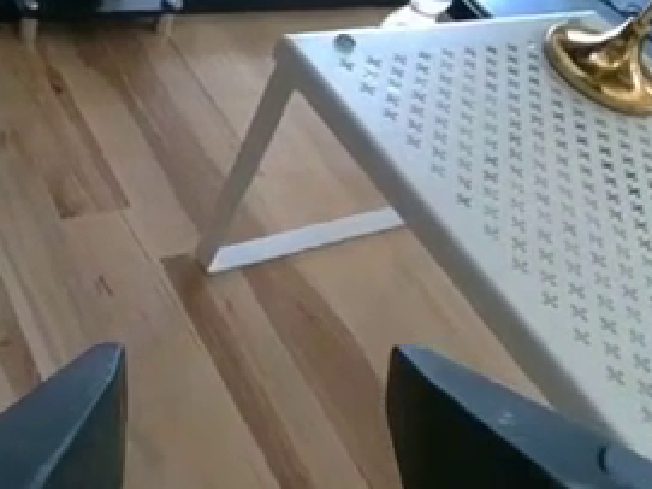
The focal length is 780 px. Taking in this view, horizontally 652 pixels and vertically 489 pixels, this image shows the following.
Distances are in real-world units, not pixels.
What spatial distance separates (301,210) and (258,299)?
3.41 inches

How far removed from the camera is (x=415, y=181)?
0.999ft

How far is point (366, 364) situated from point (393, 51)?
0.175 metres

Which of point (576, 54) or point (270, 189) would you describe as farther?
point (270, 189)

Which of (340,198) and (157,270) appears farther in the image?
(340,198)

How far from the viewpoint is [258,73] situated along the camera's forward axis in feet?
1.942

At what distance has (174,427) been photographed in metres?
0.370

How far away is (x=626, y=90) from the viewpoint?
40.7cm

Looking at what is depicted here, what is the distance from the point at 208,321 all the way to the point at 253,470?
0.087 metres

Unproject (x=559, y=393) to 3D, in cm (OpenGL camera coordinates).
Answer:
(7.5, -4.9, -27.1)

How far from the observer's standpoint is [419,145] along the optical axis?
12.69 inches

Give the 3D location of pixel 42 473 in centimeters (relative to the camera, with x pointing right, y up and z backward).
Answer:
(-2.5, -2.0, -6.5)

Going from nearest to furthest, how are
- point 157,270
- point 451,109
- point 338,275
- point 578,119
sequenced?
point 451,109 < point 578,119 < point 157,270 < point 338,275

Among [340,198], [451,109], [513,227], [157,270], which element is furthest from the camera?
[340,198]

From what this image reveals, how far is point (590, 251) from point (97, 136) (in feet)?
0.988

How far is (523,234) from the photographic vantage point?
12.20 inches

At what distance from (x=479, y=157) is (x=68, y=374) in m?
0.267

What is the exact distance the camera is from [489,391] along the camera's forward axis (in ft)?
0.298

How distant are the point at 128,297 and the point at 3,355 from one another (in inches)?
2.99

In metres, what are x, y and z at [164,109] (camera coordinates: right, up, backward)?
(-0.111, 0.092, -0.521)

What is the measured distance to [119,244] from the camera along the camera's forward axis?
1.407ft

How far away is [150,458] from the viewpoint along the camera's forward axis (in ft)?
1.161

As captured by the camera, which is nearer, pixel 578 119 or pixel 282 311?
pixel 578 119
